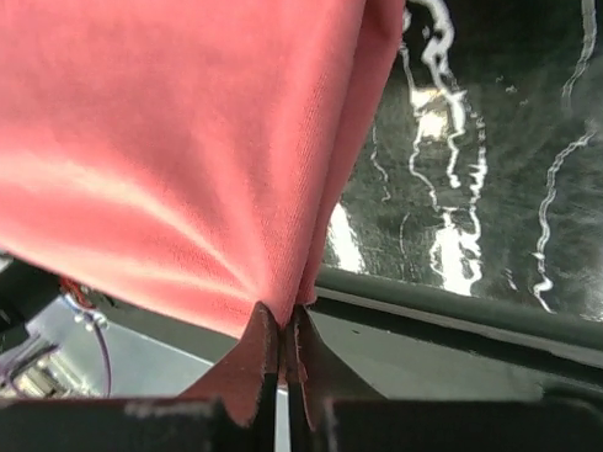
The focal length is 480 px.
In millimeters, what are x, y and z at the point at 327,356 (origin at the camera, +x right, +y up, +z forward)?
(5, -27, 99)

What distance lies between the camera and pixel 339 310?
11.95 inches

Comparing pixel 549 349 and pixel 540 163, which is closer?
pixel 540 163

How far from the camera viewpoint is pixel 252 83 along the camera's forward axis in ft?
0.512

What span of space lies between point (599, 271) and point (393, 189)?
8.9cm

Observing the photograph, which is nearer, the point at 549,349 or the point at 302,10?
the point at 302,10

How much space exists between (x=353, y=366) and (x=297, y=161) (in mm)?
235

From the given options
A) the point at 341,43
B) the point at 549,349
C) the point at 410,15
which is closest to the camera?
the point at 341,43

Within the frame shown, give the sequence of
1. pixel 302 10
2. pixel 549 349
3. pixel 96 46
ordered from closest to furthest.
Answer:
pixel 302 10, pixel 96 46, pixel 549 349

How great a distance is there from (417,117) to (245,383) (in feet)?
0.460

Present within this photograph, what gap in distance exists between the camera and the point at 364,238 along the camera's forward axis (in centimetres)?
25.0

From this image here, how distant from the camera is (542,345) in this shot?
23.4cm

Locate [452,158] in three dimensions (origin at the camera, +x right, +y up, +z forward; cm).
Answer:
(6.0, 2.7, 19.5)

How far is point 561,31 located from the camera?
14.9cm

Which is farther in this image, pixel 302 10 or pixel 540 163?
pixel 540 163

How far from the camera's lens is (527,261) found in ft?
0.675

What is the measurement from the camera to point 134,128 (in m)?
0.173

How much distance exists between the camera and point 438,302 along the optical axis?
0.826 feet

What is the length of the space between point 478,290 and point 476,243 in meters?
0.029

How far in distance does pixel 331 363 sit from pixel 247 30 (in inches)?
4.59

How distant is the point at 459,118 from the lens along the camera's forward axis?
0.183 meters

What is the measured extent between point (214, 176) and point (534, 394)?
21.0 centimetres

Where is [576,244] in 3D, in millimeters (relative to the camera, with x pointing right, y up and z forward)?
(107, -7, 189)
